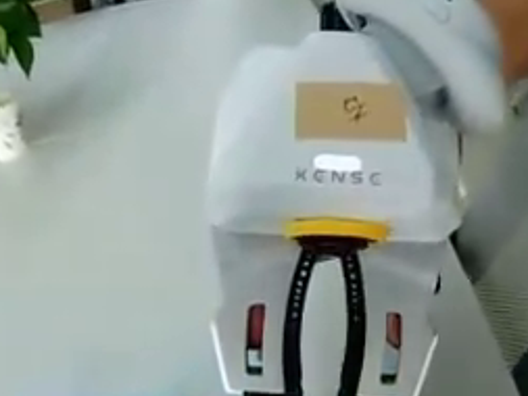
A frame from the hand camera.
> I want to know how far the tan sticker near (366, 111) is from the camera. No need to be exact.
4 in from the camera.
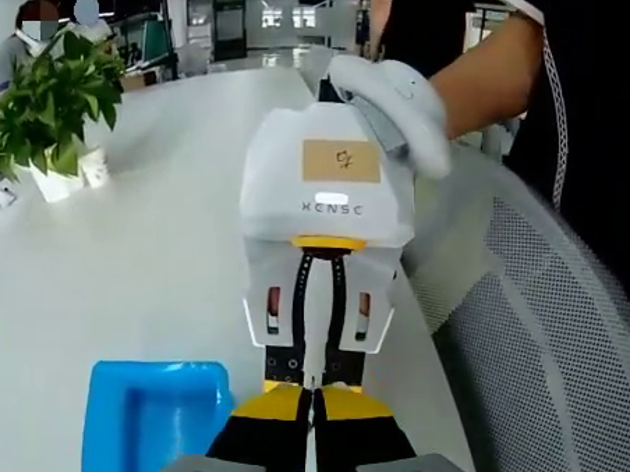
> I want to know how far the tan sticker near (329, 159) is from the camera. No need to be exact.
4 in from the camera.
